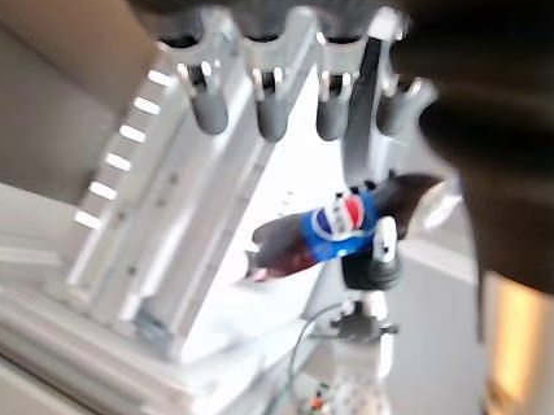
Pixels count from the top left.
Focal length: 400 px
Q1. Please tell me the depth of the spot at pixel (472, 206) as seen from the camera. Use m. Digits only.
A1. 0.073

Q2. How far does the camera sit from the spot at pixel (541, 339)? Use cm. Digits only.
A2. 7.9

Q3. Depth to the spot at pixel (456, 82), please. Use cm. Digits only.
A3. 6.1

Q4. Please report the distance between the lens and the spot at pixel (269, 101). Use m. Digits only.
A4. 0.181

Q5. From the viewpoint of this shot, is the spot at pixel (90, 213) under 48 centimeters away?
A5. yes

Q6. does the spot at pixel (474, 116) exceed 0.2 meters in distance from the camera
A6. no

